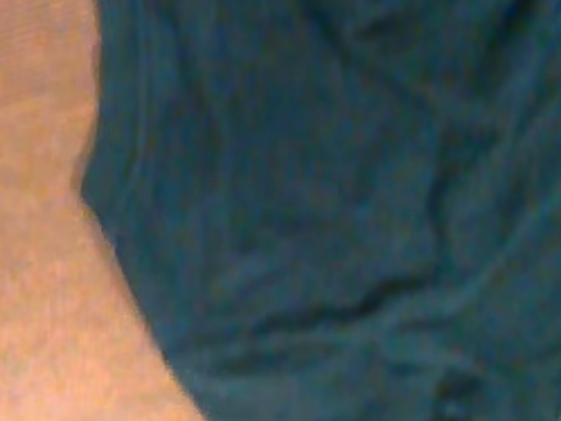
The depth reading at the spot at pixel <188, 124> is 336 mm.
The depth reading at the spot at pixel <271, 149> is 336 mm.
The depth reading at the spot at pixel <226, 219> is 338 mm.
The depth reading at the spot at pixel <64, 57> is 334 mm.
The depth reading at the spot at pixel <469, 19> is 332 mm.
